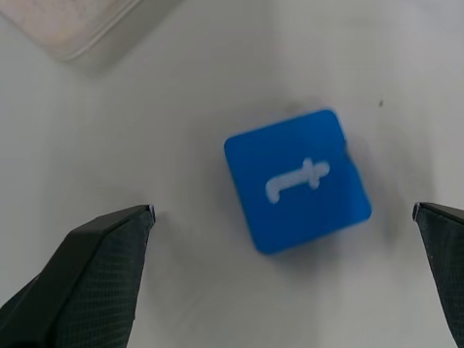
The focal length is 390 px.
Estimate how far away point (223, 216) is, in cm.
10.9
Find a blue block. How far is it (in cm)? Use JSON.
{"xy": [297, 181], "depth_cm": 9.8}
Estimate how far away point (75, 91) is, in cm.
11.2
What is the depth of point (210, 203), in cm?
10.9
